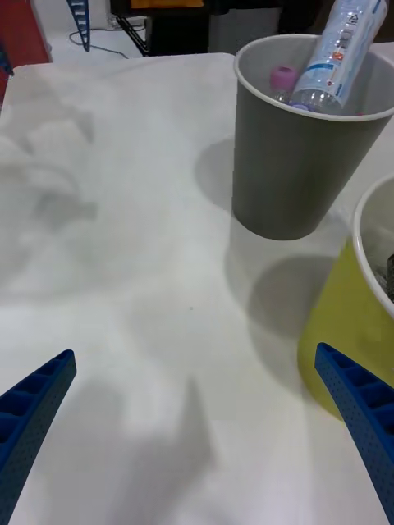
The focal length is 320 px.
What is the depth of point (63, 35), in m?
2.543
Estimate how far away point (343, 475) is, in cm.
34.0
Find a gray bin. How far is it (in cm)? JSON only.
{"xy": [300, 164], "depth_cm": 38.5}
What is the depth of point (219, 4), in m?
1.118
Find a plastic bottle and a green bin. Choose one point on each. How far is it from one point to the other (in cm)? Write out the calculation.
Plastic bottle: pixel (341, 44), depth ≈ 36.8 cm
Green bin: pixel (357, 328), depth ≈ 25.9 cm
Gap across the image ≈ 30.9 cm
Depth gap = 36.8 - 25.9 = 10.9 cm
Total distance = √(gap across the image² + depth gap²) = √(30.9² + 10.9²) = 32.8 cm
